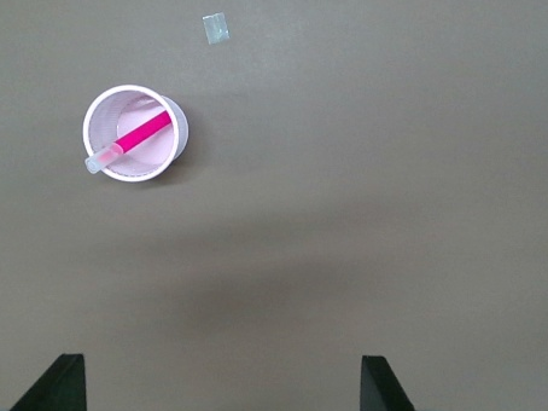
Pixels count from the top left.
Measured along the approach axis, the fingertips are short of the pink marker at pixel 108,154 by 28.0 cm.
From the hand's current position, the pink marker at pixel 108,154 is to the left.
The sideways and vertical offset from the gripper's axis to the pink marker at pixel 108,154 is 12.8 cm to the left and 7.1 cm up.
